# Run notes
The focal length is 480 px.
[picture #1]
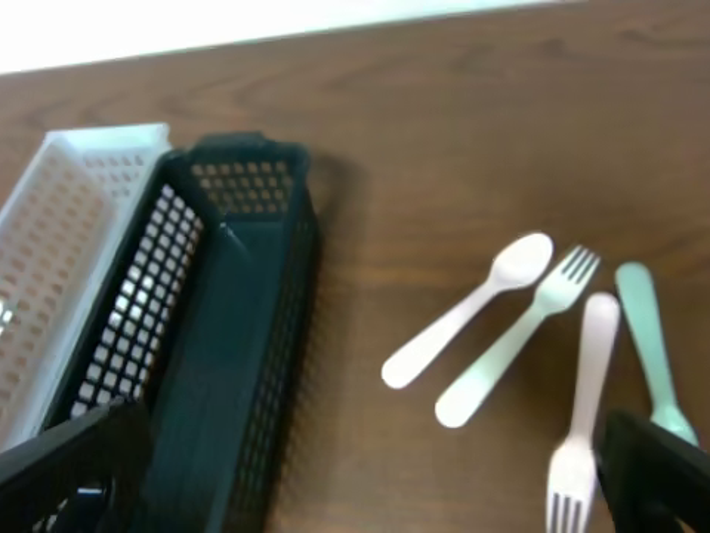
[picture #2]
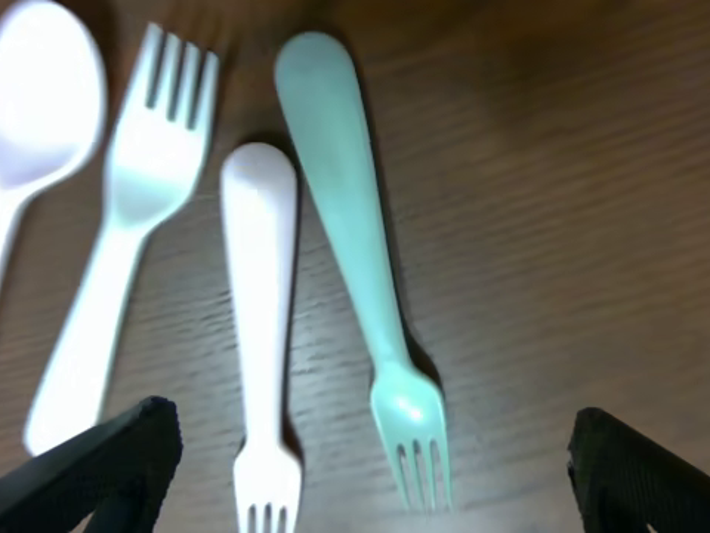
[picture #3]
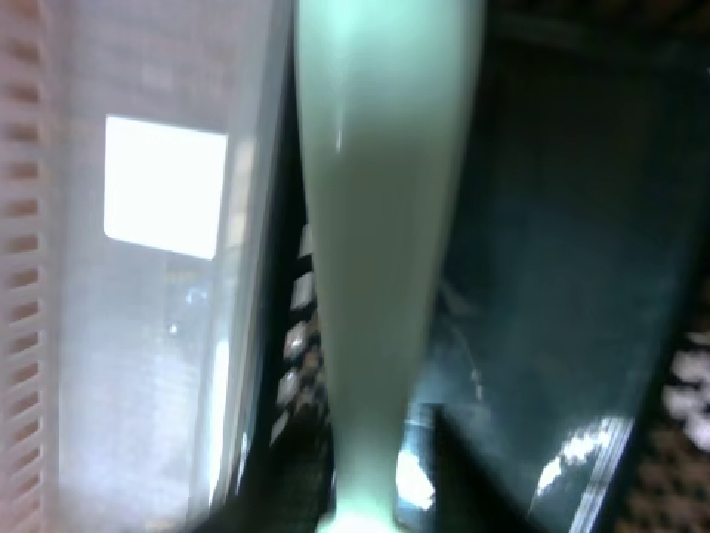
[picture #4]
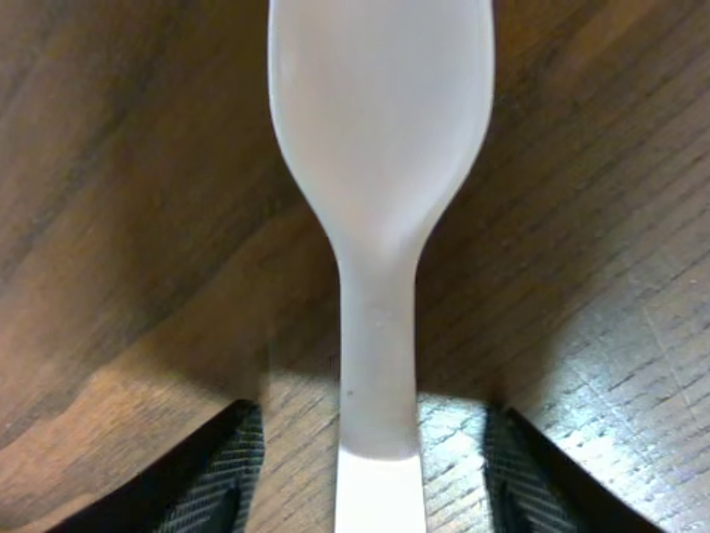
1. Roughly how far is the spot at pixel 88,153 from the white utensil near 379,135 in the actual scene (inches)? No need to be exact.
approximately 2 inches
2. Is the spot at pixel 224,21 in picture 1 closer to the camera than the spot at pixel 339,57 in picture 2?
no
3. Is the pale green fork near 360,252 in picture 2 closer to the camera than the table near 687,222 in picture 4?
no
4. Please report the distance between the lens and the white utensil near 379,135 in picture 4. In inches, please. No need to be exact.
approximately 3 inches
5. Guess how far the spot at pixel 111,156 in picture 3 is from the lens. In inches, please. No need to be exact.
approximately 7 inches
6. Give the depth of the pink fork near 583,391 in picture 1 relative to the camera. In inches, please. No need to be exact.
approximately 12 inches
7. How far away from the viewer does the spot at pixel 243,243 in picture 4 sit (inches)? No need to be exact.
approximately 4 inches
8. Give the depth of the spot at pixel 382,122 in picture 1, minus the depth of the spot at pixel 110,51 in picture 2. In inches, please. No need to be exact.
13 inches
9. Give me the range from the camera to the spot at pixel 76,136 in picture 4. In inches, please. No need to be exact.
approximately 4 inches
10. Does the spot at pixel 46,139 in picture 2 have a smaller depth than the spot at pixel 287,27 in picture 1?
yes
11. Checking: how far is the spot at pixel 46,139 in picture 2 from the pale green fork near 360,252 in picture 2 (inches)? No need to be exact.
approximately 4 inches
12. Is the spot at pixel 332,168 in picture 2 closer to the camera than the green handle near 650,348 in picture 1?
yes
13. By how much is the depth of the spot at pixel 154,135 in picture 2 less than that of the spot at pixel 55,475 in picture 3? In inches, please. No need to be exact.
3 inches
